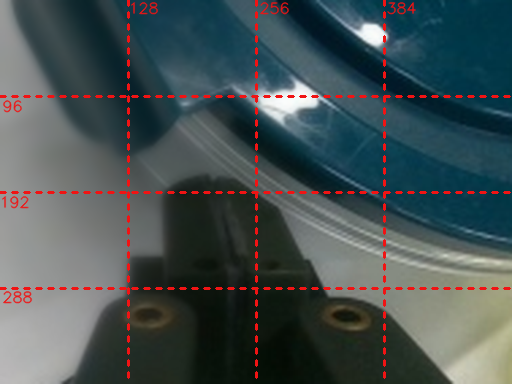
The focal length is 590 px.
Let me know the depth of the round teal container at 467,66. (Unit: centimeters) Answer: 9.7
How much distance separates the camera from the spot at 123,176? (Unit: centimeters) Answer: 13.7
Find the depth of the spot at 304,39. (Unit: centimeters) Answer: 8.9
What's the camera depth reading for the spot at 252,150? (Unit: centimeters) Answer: 8.7
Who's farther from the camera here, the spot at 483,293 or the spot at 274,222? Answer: spot at 483,293
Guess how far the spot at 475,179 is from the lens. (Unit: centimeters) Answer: 9.4
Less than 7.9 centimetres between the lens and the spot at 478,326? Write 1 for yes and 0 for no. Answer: 0
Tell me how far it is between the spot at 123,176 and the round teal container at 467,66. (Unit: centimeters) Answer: 7.7
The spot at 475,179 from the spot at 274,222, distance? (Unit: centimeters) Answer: 3.1
